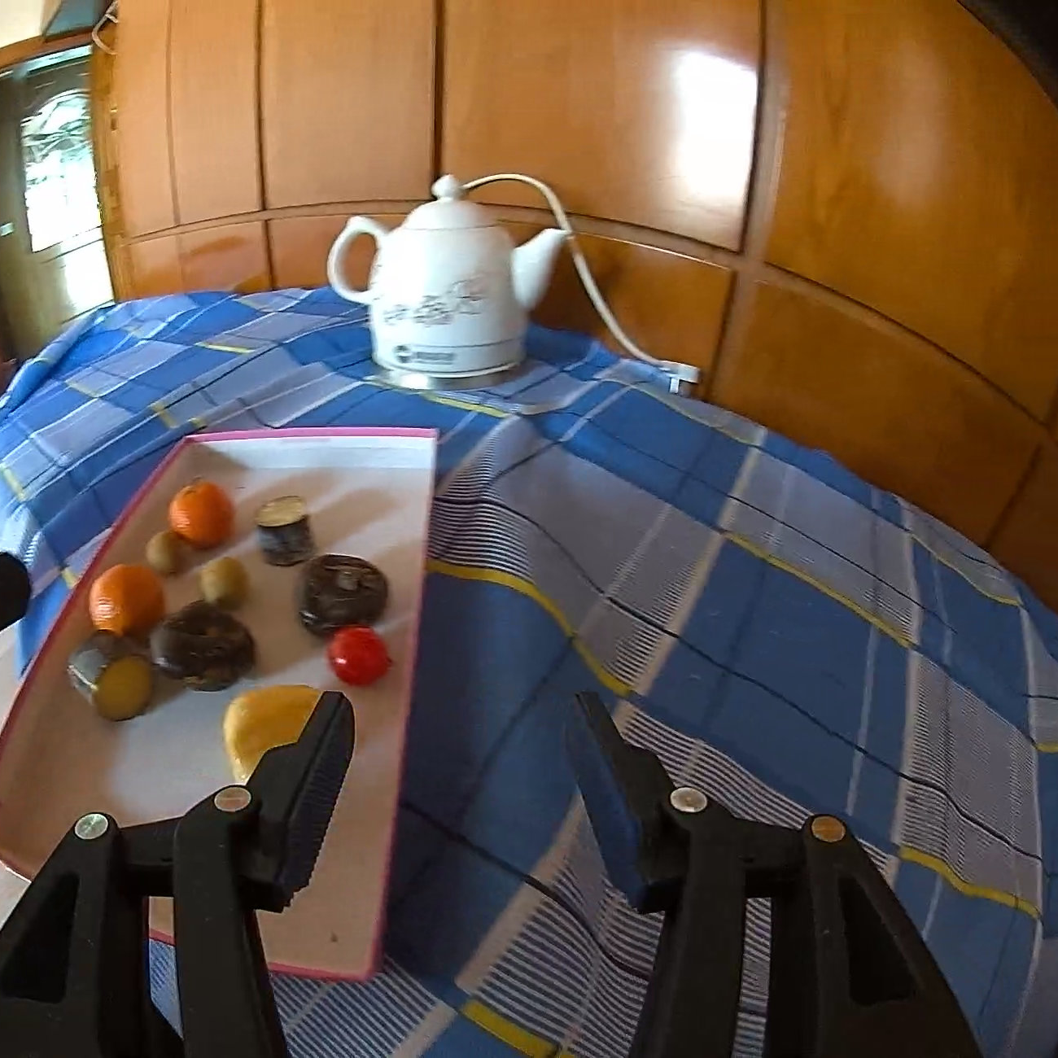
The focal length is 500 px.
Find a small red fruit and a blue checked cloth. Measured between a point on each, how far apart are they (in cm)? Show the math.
Small red fruit: at (358, 655), depth: about 20.2 cm
Blue checked cloth: at (779, 626), depth: about 25.2 cm
Offset across the image: about 23.1 cm
Depth offset = 25.2 - 20.2 = 5.0 cm
Distance = sqrt(offset across the image^2 + depth offset^2) = sqrt(23.1^2 + 5.0^2) = 23.6 cm
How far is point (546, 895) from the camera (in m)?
0.137
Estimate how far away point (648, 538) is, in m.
0.299
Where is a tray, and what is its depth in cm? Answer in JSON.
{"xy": [60, 762], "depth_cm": 17.0}
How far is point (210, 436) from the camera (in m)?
0.324
